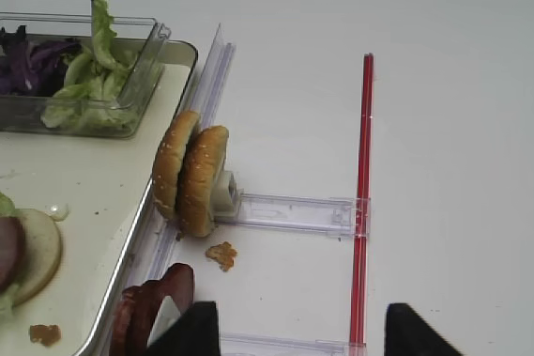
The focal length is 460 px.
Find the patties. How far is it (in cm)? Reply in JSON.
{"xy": [142, 315], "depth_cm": 29.2}
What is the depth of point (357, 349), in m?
0.333
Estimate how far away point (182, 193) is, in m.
0.338
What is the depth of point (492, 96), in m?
0.486
